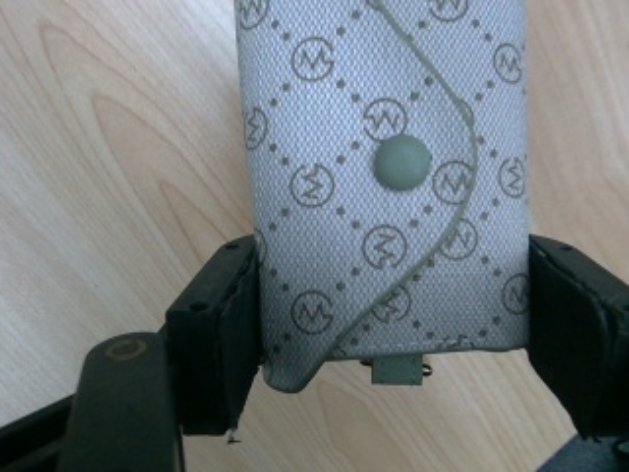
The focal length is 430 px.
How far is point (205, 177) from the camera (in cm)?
17.0
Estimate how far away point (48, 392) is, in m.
0.163
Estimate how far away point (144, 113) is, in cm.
16.3
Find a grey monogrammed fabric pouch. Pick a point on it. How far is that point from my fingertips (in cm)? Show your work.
Where the fingertips would meet: at (390, 260), depth ~ 11.2 cm
Grey monogrammed fabric pouch: at (394, 270), depth ~ 7.5 cm
Forward = object depth - fingertip depth = 7.5 - 11.2 = -3.7 cm
Right of the fingertips ~ -0.2 cm
Down from the fingertips ~ 0.0 cm
Total distance = sqrt(forward**2 + right**2 + down**2) = sqrt((-3.7)**2 + (-0.2)**2 + 0.0**2) = 3.7 cm
